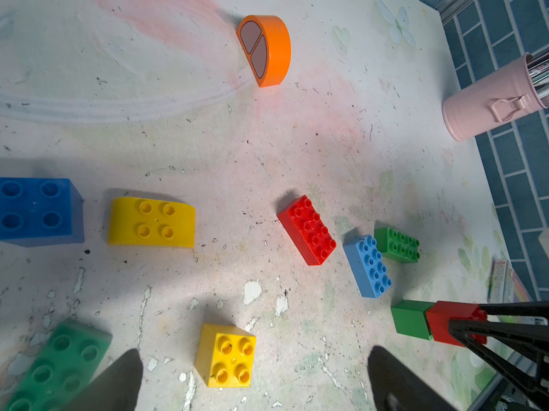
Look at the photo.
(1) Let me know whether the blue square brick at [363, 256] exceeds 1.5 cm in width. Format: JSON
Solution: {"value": true}
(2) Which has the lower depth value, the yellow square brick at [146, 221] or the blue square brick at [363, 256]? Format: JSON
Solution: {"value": "yellow square brick"}
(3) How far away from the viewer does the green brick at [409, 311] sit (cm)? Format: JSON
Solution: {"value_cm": 28}
